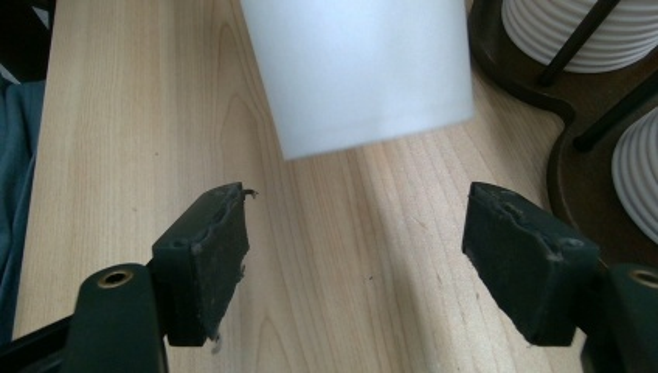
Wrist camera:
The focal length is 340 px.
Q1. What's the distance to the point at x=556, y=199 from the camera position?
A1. 15.2cm.

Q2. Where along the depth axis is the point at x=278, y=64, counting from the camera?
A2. 8.5cm.

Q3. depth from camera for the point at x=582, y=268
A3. 6.5cm.

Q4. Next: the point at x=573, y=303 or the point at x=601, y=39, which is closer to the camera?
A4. The point at x=573, y=303.

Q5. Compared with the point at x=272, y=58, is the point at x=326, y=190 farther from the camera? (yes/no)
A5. Yes.

